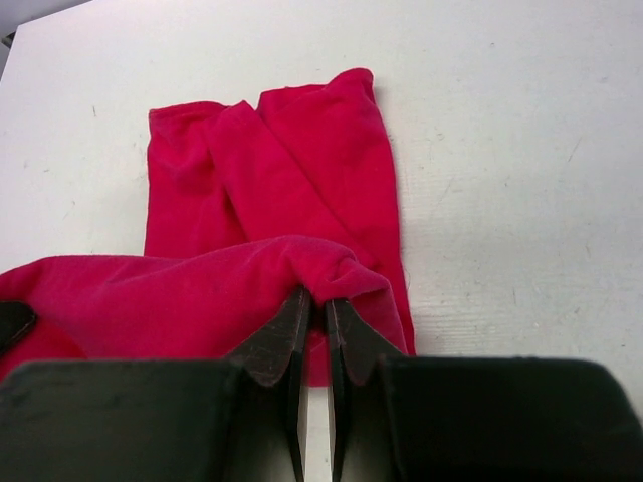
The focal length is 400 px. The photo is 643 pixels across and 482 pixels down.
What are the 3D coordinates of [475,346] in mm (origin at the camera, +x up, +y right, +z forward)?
(-69, 100, 251)

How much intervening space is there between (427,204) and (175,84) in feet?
0.993

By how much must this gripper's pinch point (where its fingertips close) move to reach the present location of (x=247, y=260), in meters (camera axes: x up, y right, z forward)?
(0.011, -0.025, 0.003)

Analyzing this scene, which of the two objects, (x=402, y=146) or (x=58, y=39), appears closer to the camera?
(x=402, y=146)

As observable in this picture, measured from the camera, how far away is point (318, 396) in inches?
10.78

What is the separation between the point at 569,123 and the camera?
27.5cm

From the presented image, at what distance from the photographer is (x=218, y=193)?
0.332 metres

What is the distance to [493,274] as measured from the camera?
10.28 inches

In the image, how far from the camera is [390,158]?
30.1 centimetres

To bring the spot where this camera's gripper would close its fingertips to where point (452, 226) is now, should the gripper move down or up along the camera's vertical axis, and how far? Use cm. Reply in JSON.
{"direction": "up", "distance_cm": 2.8}

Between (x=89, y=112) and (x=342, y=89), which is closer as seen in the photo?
(x=342, y=89)

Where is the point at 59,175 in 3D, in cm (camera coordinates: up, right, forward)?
(7.2, -29.1, 43.9)

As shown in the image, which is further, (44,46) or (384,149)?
(44,46)

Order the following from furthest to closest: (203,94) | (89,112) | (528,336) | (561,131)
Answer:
(89,112) > (203,94) > (561,131) > (528,336)

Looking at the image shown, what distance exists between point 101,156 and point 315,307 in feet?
1.286

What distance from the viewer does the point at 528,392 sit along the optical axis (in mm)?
31

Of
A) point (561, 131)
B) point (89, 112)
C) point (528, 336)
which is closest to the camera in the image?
point (528, 336)

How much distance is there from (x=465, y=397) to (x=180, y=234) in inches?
13.33

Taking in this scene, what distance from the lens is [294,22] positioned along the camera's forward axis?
392 millimetres

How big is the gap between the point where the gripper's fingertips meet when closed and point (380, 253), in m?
0.141

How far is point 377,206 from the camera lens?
0.293 metres

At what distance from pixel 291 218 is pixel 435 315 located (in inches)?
4.98

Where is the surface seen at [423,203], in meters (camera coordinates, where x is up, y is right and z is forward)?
(0.027, 0.077, 0.292)

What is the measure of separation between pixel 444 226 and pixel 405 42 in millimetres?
173

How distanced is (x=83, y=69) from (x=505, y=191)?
507mm

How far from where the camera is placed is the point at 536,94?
28.9cm

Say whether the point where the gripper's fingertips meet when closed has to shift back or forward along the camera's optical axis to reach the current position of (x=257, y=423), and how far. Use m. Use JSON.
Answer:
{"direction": "back", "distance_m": 0.101}
